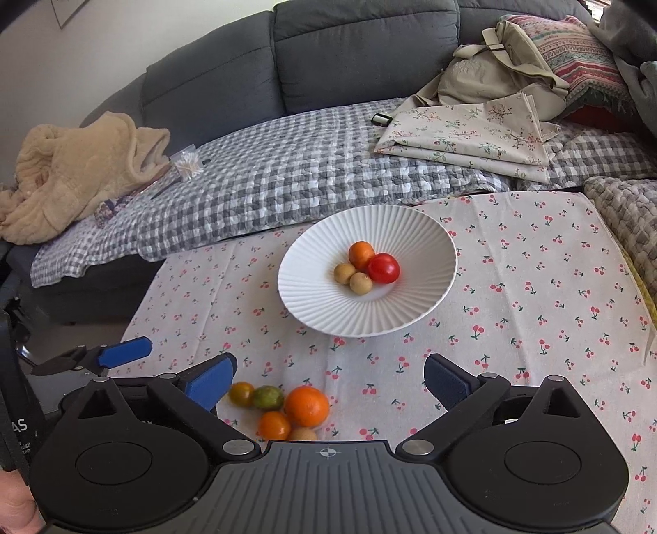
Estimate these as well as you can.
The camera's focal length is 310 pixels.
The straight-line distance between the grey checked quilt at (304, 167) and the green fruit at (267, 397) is 16 inches.
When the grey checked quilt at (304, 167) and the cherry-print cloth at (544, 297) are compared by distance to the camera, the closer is the cherry-print cloth.
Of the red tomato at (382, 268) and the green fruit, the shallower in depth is the green fruit.
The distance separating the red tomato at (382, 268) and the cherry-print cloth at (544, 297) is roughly 8 inches.
